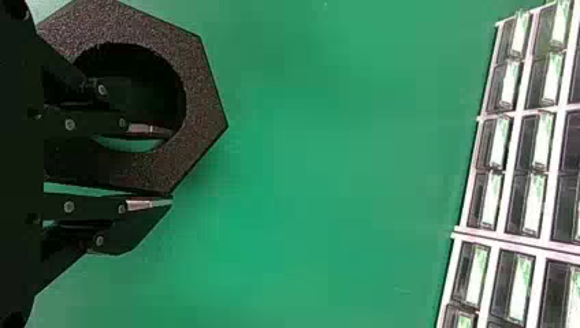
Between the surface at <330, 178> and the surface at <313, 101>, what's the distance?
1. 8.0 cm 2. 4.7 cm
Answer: 1. 8.0 cm
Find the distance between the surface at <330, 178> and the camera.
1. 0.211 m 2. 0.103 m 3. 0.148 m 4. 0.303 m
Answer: 4. 0.303 m
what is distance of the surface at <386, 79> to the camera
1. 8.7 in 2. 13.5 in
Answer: 2. 13.5 in
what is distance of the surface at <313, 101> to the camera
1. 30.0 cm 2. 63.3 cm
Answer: 1. 30.0 cm
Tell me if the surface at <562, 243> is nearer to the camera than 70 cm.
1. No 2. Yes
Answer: 2. Yes
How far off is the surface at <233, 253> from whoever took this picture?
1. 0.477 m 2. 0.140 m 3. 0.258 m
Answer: 3. 0.258 m
